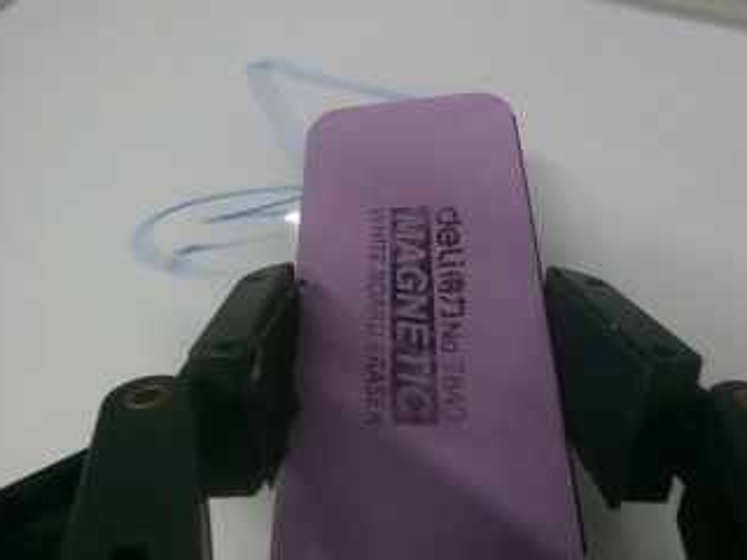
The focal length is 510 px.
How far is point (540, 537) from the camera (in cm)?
7.1
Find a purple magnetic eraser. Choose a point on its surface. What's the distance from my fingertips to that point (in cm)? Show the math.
Where the fingertips would meet: at (407, 318), depth ≈ 11.2 cm
Purple magnetic eraser: at (426, 472), depth ≈ 7.7 cm
Ahead = object depth - fingertip depth = 7.7 - 11.2 = -3.5 cm
Right of the fingertips ≈ 0.0 cm
Down from the fingertips ≈ 2.1 cm
Distance = sqrt(ahead^2 + right^2 + down^2) = sqrt((-3.5)^2 + 0.0^2 + 2.1^2) = 4.1 cm
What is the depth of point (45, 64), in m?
0.21
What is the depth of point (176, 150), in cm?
17.1
